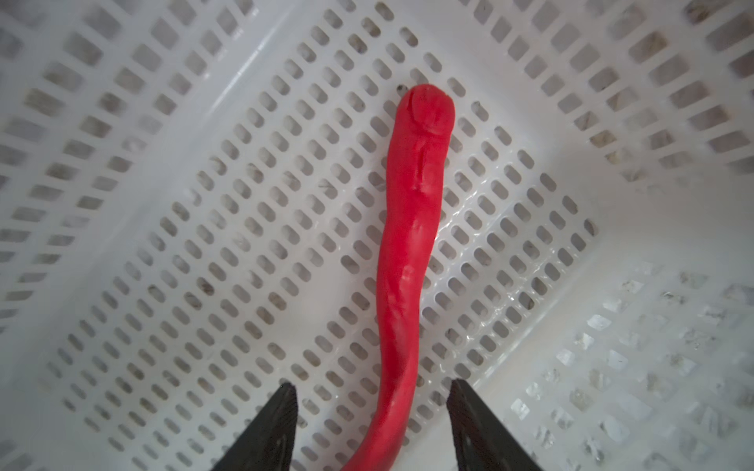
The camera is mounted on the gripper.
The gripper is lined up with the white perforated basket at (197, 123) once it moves 8.2 cm left and 8.1 cm up.
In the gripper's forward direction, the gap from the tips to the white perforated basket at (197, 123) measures 7.8 cm.
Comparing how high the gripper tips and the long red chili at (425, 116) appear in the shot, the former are lower.
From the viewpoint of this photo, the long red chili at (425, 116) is 11.0 cm away.
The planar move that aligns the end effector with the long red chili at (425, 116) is 2.4 cm right and 8.4 cm up.
